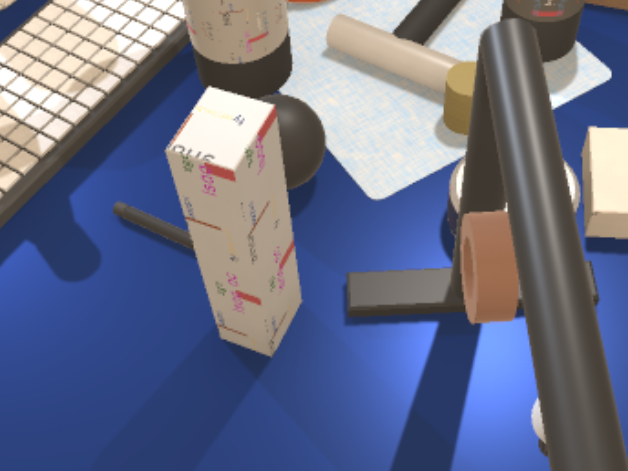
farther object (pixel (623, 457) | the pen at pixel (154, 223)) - the pen at pixel (154, 223)
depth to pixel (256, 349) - 58.0 centimetres
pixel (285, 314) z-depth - 57.8 centimetres
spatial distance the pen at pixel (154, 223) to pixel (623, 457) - 41.3 centimetres
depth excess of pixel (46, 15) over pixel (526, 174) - 40.2 centimetres
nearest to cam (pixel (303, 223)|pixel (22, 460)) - pixel (22, 460)
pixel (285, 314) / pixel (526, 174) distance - 24.8 centimetres
